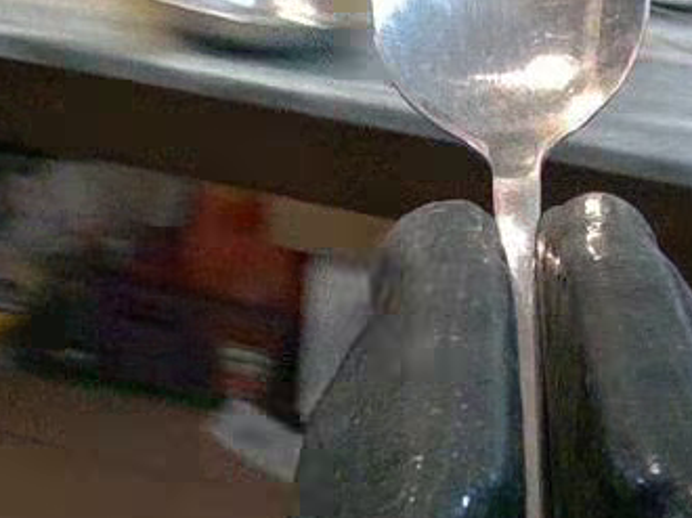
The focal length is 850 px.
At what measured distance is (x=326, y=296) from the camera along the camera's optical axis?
45.55 inches

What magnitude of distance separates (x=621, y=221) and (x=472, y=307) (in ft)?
0.081

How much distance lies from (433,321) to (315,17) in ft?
1.984

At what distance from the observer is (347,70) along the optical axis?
0.576 meters

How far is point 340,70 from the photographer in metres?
0.575

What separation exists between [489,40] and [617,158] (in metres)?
0.420

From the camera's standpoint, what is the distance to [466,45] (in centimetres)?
11.7

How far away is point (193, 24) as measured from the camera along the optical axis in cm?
58.4

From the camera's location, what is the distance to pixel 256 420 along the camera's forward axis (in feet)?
4.200

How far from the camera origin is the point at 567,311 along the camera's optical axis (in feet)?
0.248

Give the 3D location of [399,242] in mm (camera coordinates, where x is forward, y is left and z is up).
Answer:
(92, -6, 2)

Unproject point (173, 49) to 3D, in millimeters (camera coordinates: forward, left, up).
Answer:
(583, 112, 140)

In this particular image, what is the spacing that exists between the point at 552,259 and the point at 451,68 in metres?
0.043

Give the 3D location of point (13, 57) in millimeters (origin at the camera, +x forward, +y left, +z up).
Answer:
(588, 214, 133)

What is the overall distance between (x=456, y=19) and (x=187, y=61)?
47.5cm

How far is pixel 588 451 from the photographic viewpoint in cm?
6.4

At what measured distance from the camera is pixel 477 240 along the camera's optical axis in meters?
0.085
